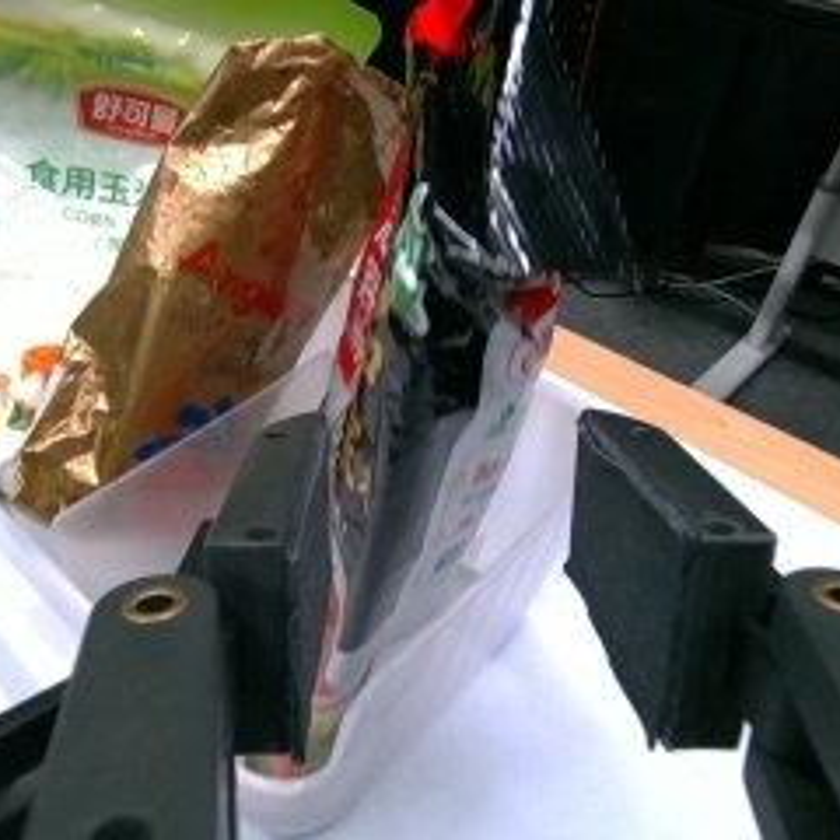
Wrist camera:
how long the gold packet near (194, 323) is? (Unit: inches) Roughly 5.7 inches at its longest.
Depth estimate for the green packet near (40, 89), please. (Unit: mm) About 256 millimetres.
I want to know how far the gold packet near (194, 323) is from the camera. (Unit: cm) Maybe 22.9 centimetres.
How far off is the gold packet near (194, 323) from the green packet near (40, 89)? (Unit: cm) Roughly 10.6 centimetres.
